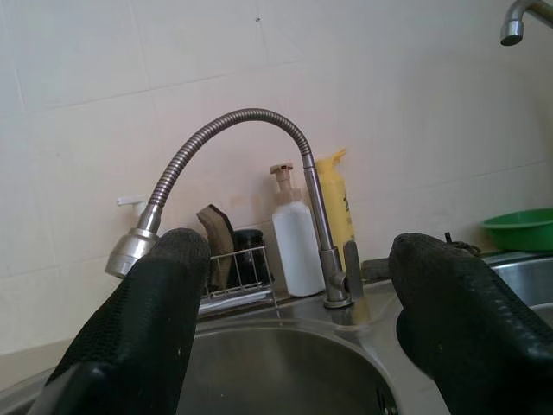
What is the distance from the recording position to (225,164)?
55.8 cm

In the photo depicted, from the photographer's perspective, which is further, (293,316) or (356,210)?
(356,210)

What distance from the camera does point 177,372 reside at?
2.84 inches

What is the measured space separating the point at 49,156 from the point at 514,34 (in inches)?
25.75

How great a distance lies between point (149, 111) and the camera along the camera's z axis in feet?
1.82

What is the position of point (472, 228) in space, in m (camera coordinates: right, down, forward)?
(0.321, 0.036, 0.585)

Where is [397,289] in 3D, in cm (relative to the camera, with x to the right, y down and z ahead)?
(3.3, 2.3, 9.8)

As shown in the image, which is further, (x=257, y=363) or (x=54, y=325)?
(x=54, y=325)

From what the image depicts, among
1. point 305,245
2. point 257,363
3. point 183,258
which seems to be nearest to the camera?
point 183,258

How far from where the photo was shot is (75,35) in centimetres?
55.0

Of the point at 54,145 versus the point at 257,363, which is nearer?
the point at 257,363

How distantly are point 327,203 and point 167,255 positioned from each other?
449 millimetres

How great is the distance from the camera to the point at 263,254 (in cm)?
49.5

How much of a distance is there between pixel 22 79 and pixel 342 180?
51.6 cm

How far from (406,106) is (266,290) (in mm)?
375

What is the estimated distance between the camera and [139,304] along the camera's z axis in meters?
0.06

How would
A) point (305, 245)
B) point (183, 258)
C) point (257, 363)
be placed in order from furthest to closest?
1. point (305, 245)
2. point (257, 363)
3. point (183, 258)

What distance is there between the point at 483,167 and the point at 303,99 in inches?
12.76

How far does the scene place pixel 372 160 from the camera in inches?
22.56

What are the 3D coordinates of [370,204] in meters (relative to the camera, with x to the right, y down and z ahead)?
(0.146, -0.004, 0.571)

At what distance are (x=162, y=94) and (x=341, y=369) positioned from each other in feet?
1.54

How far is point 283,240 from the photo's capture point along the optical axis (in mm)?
499

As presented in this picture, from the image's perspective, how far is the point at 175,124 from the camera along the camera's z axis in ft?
1.82
